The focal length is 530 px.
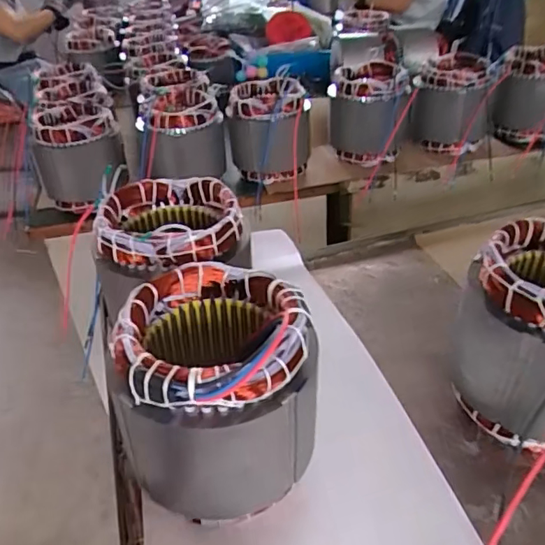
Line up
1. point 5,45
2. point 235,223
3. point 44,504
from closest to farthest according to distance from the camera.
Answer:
point 235,223 → point 44,504 → point 5,45

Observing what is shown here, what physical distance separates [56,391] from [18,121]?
1.447 meters

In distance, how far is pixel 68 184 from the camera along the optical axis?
115.0 centimetres

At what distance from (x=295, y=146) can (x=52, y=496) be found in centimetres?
104.2

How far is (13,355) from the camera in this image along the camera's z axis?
1.898 meters

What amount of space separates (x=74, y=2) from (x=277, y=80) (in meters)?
1.571

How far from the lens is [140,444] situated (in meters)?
0.366

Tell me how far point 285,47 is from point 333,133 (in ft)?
2.024

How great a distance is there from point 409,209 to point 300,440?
0.869 meters

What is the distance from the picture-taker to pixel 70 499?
132.5cm

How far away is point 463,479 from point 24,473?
1.298 m

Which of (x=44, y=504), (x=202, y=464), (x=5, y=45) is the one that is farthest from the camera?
(x=5, y=45)

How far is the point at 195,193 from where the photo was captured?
589 millimetres

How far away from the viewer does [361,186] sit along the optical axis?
3.611ft

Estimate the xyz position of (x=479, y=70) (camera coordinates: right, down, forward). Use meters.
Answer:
(0.417, -0.405, 1.071)

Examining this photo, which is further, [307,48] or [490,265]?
[307,48]

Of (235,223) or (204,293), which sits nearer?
(204,293)

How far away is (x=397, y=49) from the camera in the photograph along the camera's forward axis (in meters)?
1.465

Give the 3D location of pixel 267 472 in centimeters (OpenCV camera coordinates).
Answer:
(-0.4, 14.4, 38.2)

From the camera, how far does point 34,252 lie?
95.04 inches

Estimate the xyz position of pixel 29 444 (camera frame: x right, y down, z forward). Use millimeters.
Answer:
(-685, 484, 1503)

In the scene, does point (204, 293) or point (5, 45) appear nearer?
point (204, 293)

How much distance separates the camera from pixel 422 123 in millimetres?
1134
